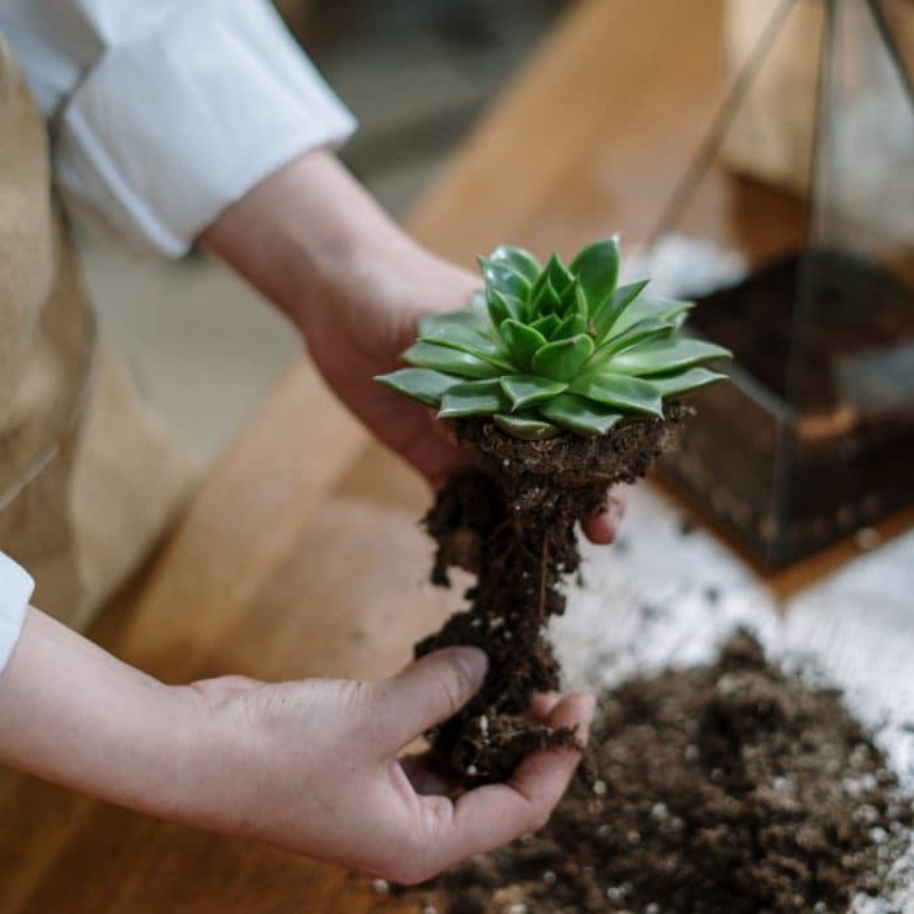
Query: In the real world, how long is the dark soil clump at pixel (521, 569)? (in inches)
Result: It measures roughly 5.0 in.
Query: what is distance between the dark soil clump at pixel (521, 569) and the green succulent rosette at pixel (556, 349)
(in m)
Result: Best guess: 0.101 m.
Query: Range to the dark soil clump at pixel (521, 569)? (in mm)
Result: I'd say 659 mm.
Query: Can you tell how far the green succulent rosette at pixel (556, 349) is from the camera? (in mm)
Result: 592 mm.
